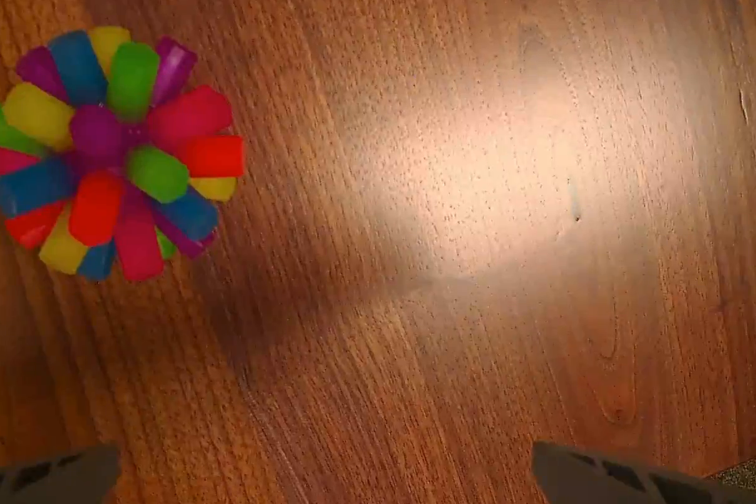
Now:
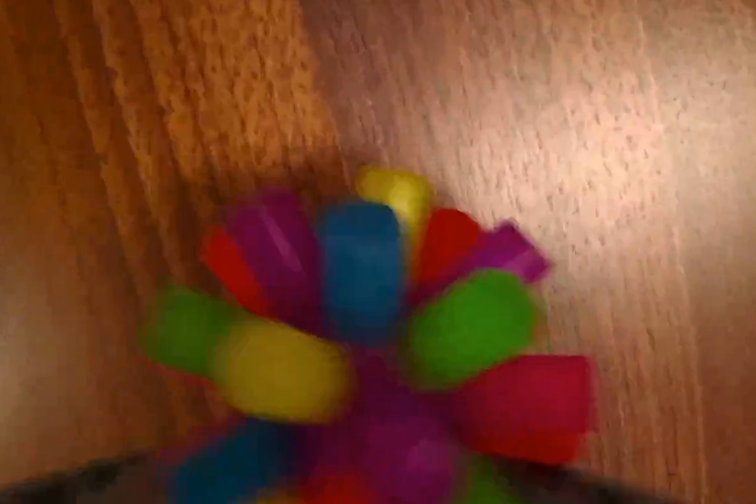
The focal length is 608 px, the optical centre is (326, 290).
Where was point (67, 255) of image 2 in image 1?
out of view
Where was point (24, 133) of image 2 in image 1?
out of view
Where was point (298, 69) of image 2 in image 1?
out of view
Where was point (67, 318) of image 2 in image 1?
out of view
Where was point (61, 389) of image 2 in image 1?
out of view
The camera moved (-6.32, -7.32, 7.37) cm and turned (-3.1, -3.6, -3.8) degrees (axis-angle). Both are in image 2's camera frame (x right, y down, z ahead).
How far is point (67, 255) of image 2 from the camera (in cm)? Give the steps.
In image 1: out of view, so can't triangulate
Depth by eye ≈ 13.8 cm
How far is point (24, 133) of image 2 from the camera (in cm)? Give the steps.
In image 1: out of view, so can't triangulate
Depth by eye ≈ 13.1 cm
